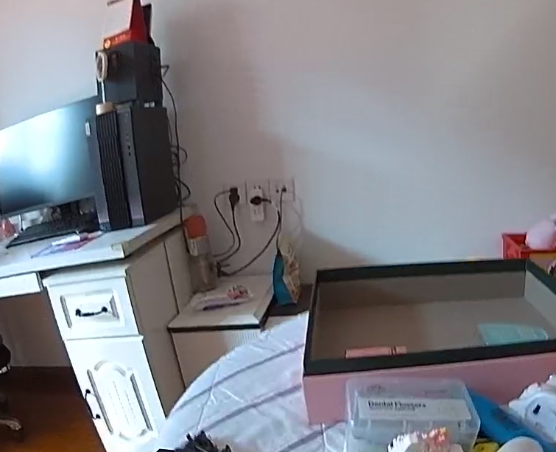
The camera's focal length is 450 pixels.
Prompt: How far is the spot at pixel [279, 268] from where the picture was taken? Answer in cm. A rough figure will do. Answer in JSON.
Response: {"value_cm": 145}

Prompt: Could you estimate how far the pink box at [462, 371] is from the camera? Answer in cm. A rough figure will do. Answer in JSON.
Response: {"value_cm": 32}

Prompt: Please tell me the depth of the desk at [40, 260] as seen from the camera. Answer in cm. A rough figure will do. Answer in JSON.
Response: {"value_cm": 121}

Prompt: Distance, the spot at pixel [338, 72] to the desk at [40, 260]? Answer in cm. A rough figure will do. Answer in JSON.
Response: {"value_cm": 111}

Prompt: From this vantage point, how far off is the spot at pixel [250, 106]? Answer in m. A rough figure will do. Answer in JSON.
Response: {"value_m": 1.56}

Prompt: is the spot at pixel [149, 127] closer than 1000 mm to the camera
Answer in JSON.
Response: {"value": false}

